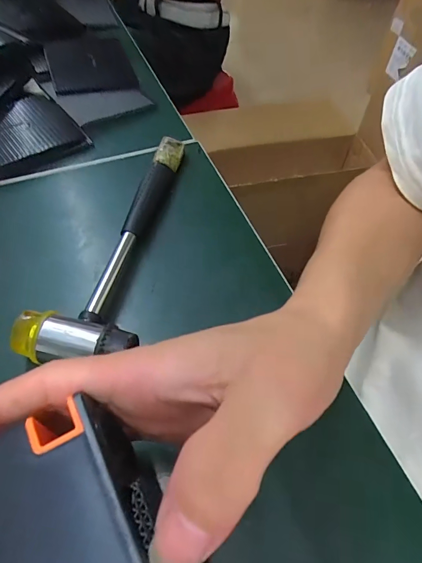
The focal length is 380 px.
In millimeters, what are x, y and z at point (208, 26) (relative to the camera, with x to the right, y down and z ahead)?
(-6, -566, 838)

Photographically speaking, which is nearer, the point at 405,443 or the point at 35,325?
the point at 35,325

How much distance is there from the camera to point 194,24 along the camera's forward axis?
2.742ft

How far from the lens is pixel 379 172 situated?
0.33 metres

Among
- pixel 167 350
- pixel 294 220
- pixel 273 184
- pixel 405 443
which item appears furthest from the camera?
pixel 294 220

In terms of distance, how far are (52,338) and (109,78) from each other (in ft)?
1.16

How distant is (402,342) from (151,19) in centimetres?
84.8

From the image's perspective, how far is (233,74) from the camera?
6.223 feet

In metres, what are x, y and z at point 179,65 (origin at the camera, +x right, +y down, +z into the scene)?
(-0.080, -0.554, 0.971)

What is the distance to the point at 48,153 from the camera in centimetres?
38.0

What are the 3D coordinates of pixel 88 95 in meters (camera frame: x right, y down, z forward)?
(-0.144, -0.218, 0.443)

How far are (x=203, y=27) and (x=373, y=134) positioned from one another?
453 millimetres

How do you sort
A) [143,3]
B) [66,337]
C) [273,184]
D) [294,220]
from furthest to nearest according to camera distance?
[143,3] > [294,220] > [273,184] > [66,337]

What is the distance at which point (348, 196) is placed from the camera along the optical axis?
0.32 metres

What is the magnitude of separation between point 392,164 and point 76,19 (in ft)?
1.57

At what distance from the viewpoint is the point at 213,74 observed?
1015 mm

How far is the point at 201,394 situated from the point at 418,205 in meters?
0.25

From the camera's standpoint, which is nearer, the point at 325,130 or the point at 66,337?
the point at 66,337

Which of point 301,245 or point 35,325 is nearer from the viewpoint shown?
point 35,325

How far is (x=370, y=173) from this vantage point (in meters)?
0.34

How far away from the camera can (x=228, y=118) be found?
3.200 feet

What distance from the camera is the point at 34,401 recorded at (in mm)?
141
